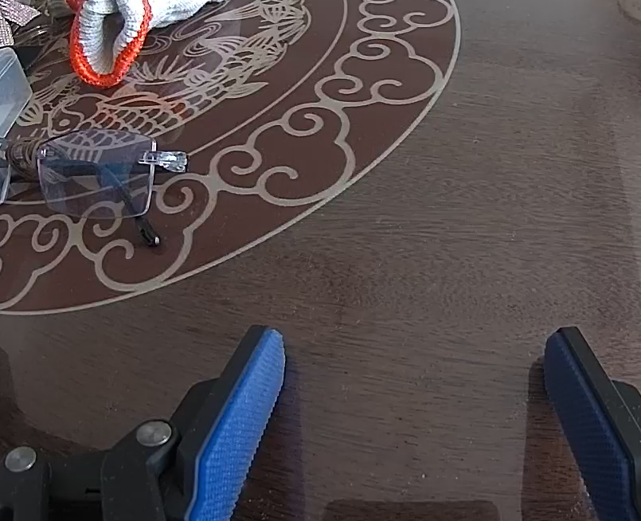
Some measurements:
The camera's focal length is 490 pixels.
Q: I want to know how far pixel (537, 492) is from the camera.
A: 4.0 in
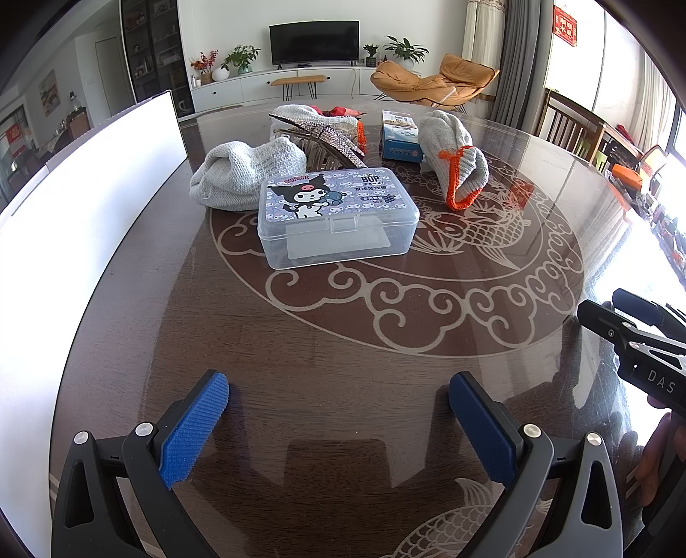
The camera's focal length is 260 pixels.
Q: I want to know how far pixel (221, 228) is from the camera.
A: 7.0 in
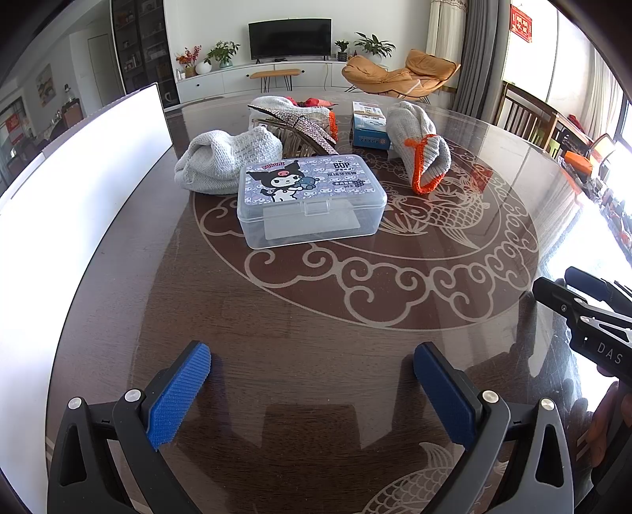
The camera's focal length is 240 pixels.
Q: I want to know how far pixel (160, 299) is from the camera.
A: 5.2 in
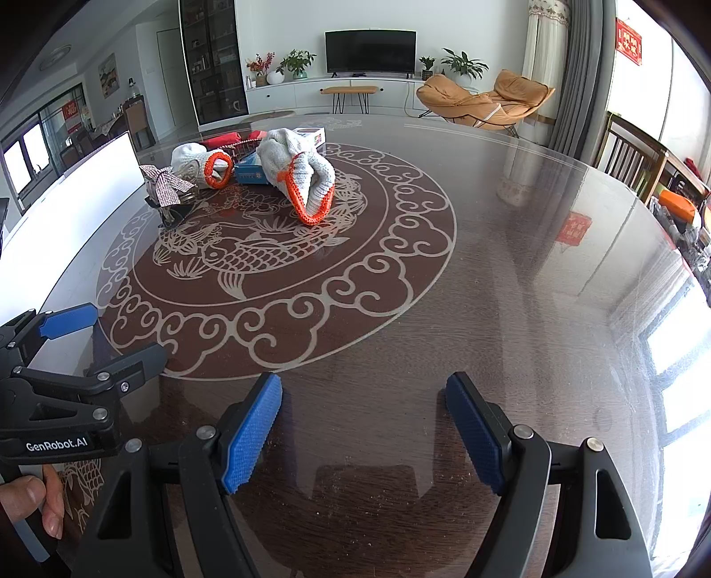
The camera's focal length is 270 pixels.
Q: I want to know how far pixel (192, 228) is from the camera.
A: 8.2 in
